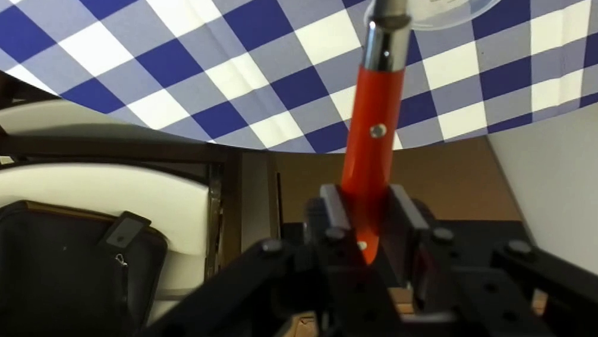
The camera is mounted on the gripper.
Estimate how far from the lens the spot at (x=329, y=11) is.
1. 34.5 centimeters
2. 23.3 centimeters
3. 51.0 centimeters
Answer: 1.
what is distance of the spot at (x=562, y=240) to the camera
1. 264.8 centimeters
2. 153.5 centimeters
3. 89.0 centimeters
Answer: 3.
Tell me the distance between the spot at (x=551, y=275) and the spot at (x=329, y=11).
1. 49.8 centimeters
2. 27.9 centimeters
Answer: 2.
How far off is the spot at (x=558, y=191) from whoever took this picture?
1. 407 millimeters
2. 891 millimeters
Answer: 2.
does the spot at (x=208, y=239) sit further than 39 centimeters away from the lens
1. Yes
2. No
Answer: 1.
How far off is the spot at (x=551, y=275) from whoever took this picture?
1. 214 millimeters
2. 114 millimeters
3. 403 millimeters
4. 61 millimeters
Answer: 2.
